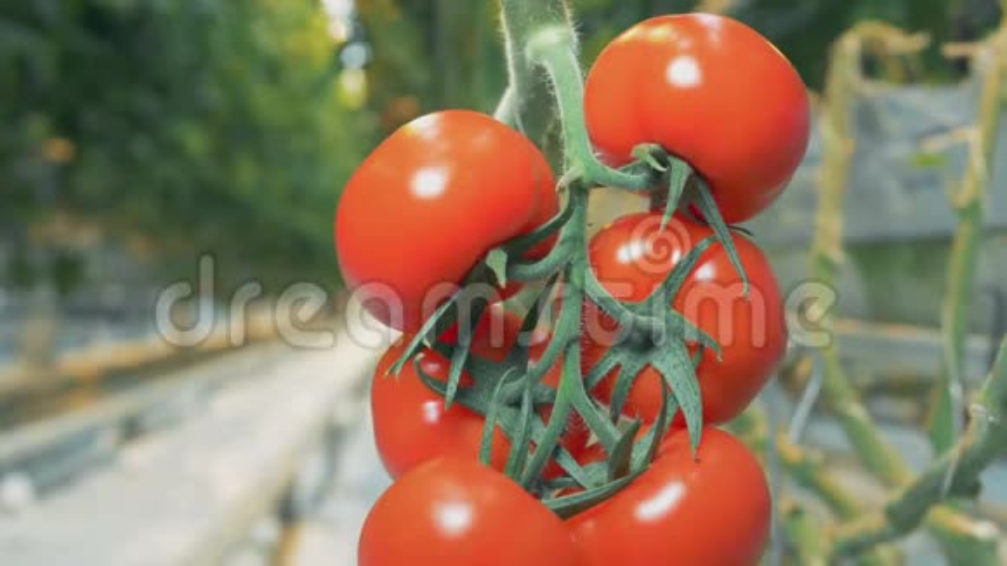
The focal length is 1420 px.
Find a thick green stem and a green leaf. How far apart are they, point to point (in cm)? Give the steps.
Thick green stem: at (967, 254), depth ≈ 80.3 cm
Green leaf: at (683, 386), depth ≈ 40.3 cm
Gap in the image plane ≈ 21.7 cm
Depth gap = 80.3 - 40.3 = 40.0 cm
Distance = sqrt(gap in the image plane^2 + depth gap^2) = sqrt(21.7^2 + 40.0^2) = 45.5 cm
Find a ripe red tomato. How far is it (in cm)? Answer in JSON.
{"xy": [702, 105], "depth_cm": 41.5}
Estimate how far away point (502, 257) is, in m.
0.410
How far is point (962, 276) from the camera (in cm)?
80.5
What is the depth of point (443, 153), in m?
0.420
